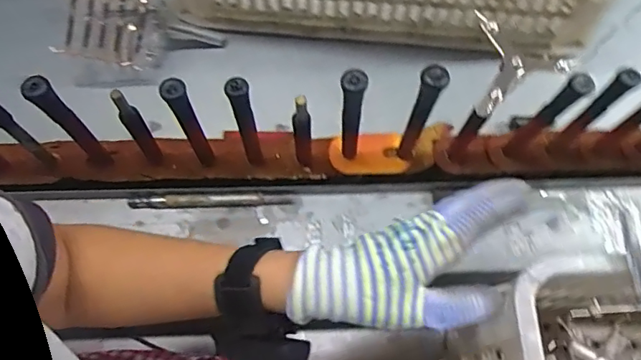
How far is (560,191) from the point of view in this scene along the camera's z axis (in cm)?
57.3

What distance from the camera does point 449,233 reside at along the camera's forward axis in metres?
0.341

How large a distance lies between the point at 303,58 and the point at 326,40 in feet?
0.121

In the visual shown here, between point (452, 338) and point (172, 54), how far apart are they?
0.492 m

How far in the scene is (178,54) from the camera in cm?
64.2

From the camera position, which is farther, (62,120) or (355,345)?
(355,345)

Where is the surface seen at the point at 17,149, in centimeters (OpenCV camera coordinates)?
(-32.2, -3.2, 55.8)

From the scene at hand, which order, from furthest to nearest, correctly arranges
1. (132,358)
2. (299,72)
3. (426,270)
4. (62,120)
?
1. (299,72)
2. (132,358)
3. (62,120)
4. (426,270)

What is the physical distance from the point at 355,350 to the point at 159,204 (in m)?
0.311

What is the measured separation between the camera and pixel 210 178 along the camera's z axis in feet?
1.811

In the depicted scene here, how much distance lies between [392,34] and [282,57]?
0.451 ft

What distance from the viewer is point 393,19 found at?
0.636 metres

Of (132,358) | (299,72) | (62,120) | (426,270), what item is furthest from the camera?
(299,72)

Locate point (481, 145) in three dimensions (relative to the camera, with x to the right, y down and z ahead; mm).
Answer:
(171, -36, 557)

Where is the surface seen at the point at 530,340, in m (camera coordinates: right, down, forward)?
(0.162, 0.124, 0.404)

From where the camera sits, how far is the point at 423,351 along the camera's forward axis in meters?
0.658

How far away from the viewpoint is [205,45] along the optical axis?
2.129 ft

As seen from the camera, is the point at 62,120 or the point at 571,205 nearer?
the point at 62,120

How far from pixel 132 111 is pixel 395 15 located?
33.3cm

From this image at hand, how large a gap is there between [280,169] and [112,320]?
0.745ft

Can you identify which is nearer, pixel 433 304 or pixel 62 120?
pixel 433 304

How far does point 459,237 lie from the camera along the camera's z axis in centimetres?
34.3

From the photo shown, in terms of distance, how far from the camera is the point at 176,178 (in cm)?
55.0
